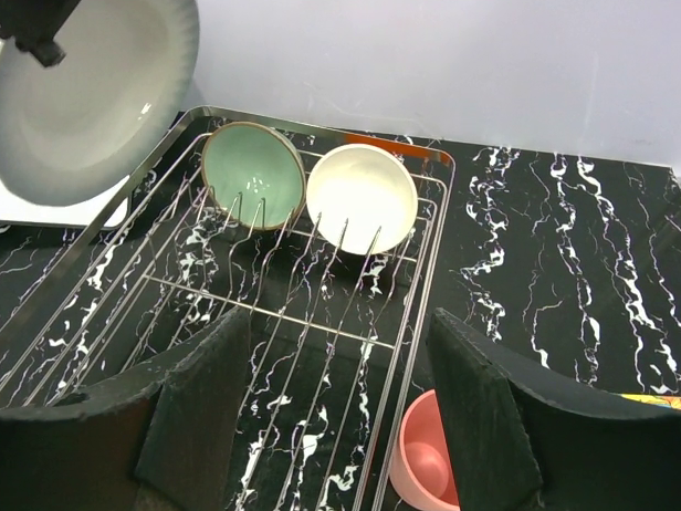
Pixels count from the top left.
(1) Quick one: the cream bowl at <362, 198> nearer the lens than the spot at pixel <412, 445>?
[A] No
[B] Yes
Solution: [A]
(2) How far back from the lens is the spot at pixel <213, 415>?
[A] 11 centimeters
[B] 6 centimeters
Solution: [A]
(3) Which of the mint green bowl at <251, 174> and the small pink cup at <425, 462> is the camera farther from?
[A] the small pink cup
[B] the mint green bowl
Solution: [B]
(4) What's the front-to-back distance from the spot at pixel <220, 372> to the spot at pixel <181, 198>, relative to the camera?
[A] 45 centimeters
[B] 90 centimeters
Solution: [A]
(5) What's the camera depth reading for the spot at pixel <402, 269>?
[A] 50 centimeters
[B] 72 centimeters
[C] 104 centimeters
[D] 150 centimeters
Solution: [A]
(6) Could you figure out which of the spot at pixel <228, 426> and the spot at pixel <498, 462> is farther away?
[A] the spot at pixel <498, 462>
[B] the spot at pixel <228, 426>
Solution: [B]
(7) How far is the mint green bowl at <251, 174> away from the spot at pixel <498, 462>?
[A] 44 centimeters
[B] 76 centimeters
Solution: [A]
